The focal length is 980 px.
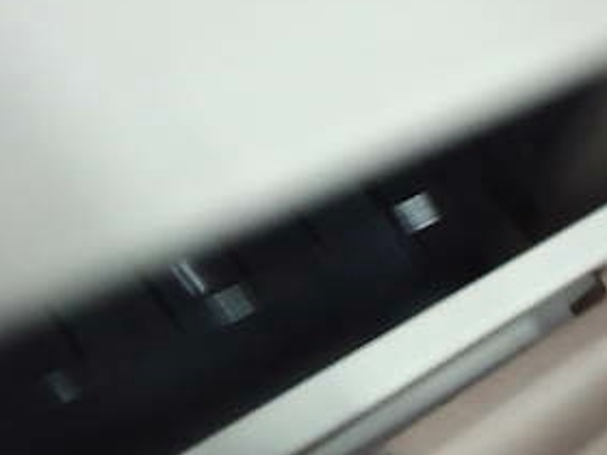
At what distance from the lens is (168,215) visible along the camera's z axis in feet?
0.416

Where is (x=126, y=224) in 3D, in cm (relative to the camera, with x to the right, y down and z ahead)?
(-2.2, 0.0, 12.5)

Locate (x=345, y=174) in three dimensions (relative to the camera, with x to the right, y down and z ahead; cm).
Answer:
(0.6, -0.7, 14.0)

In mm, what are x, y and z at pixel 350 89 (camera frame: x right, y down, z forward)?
(7, -19, 140)

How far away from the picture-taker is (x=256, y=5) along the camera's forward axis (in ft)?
0.476

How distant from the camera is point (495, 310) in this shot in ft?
0.627

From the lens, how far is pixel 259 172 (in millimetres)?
133

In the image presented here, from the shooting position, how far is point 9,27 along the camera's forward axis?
13.6 centimetres

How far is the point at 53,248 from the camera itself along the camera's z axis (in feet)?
0.396

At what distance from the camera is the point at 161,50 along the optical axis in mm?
138

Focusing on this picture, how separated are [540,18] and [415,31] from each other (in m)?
0.022

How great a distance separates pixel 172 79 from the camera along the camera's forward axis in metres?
0.135

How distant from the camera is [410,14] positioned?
0.490ft
